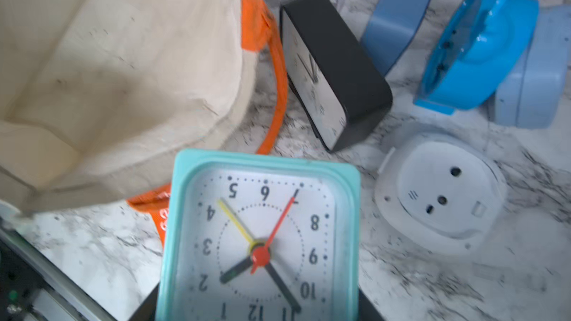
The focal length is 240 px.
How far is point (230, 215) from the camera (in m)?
0.081
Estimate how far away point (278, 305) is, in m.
0.076
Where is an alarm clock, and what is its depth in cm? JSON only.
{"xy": [257, 305], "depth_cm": 7.6}
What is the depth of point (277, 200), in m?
0.083
